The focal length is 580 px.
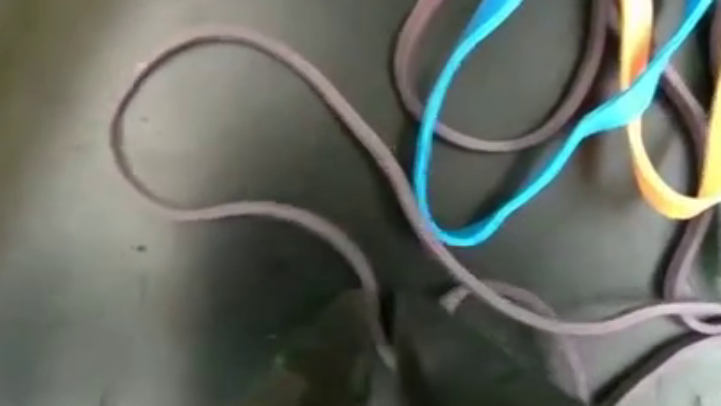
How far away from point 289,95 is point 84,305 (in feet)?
0.174

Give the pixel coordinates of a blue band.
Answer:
(517,86)

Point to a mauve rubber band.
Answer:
[251,121]

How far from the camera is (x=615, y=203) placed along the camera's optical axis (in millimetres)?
118

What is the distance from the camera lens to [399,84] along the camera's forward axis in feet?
0.355

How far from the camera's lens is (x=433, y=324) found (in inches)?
3.51

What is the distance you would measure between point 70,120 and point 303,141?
4.2 centimetres

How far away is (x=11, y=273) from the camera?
0.097 meters

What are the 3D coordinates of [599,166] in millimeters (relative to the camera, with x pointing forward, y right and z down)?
(117, 46, -7)

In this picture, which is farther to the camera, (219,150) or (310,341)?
(219,150)

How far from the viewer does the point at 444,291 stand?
112 mm

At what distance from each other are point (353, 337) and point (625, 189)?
6.8 centimetres

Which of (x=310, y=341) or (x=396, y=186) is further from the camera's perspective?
(x=396, y=186)

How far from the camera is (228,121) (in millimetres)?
103

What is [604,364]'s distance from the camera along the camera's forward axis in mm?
119

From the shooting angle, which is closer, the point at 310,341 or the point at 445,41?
the point at 310,341

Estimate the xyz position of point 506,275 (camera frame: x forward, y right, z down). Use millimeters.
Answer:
(115, 28, 14)

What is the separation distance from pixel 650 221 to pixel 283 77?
0.078 metres

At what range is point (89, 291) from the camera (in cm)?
10.0
